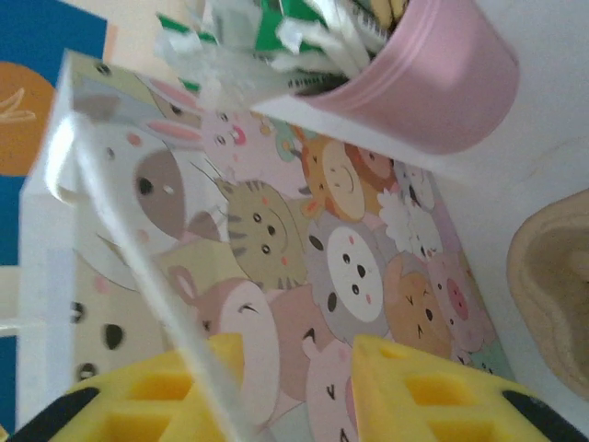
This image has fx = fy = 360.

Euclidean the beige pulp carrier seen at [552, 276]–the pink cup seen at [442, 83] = 123 mm.
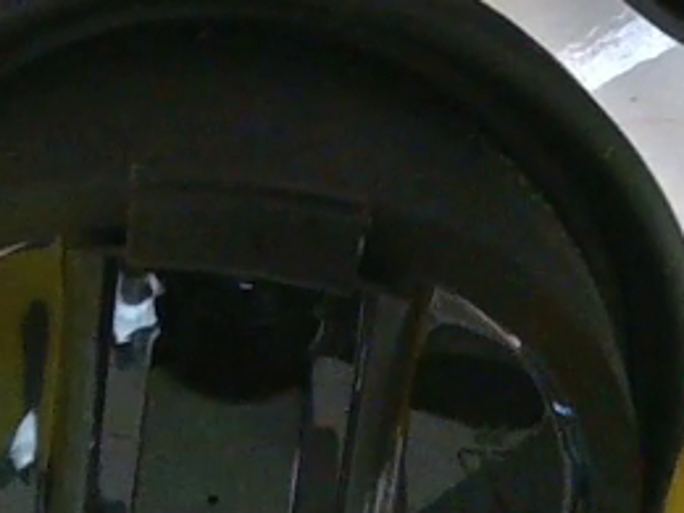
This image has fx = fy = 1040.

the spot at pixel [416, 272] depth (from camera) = 77 mm.
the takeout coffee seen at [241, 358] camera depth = 80 mm.
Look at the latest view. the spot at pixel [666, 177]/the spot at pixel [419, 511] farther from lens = The spot at pixel [666, 177].
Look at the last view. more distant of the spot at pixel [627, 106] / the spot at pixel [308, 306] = The spot at pixel [627, 106].
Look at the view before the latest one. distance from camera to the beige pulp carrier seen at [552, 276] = 195 mm.
